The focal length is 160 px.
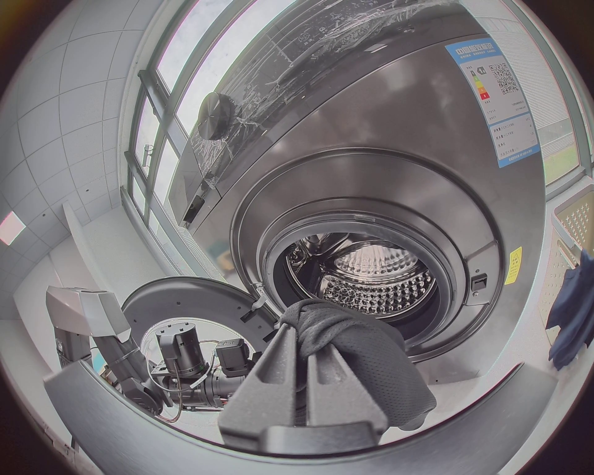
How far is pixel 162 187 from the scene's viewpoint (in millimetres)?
1853

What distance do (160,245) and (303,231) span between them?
4017 millimetres

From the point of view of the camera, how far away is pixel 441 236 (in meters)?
0.138

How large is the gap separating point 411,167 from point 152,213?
3.523 metres

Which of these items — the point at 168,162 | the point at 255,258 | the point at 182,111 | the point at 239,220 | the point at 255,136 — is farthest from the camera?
the point at 168,162

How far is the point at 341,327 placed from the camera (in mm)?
74

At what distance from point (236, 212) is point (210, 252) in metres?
0.181

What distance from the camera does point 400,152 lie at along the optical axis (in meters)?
0.114

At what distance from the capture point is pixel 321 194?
0.580 feet

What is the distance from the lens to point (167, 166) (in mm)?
1571

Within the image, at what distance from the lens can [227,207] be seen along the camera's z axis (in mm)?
244

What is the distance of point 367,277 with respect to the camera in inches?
21.98

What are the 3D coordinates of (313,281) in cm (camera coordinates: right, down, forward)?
(5.4, 15.6, 55.0)

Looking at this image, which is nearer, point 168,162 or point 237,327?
point 237,327

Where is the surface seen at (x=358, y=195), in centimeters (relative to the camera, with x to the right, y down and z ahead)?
(6.3, -4.4, 16.0)

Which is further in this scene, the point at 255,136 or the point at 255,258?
the point at 255,258

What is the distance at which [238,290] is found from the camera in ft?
1.115

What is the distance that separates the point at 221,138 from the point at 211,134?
0.014 metres

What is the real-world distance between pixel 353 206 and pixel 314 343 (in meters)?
0.141

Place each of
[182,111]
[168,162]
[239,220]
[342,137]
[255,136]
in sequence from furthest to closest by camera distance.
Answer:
1. [168,162]
2. [182,111]
3. [239,220]
4. [255,136]
5. [342,137]

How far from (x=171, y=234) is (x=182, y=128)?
1806 mm

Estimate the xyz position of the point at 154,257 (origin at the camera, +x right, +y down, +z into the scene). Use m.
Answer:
(-3.294, 0.476, 2.925)

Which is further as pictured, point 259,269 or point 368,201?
point 259,269
